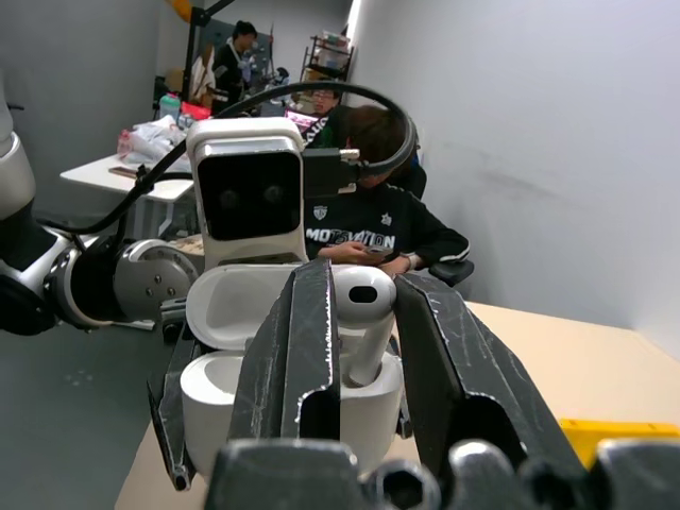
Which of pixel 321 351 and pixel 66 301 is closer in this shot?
pixel 321 351

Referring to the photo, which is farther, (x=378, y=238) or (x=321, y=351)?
(x=378, y=238)

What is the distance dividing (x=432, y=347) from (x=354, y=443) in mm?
54

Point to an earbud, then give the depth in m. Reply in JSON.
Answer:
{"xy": [366, 319], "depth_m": 0.097}

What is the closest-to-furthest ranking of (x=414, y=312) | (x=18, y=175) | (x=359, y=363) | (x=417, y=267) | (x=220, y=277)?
(x=414, y=312)
(x=359, y=363)
(x=220, y=277)
(x=18, y=175)
(x=417, y=267)

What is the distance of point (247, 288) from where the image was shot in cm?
15.5

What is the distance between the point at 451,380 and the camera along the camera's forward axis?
0.062 metres

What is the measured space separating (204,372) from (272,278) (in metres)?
0.050

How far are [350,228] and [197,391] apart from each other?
115.6cm

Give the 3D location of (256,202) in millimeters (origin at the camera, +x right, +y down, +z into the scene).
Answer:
(-31, -21, 168)

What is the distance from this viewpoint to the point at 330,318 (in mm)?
71

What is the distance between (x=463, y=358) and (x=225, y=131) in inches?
5.13

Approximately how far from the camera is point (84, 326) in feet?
0.968

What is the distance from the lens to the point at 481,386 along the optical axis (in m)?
0.061

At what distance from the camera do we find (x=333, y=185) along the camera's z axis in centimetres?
18.6

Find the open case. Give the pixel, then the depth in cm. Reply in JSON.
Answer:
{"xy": [218, 410], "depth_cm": 10.0}

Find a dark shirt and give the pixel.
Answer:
[372, 218]

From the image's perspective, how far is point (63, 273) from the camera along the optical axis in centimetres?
27.4

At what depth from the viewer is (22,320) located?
271mm

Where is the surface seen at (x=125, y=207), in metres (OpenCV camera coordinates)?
(-0.124, -0.027, 0.248)
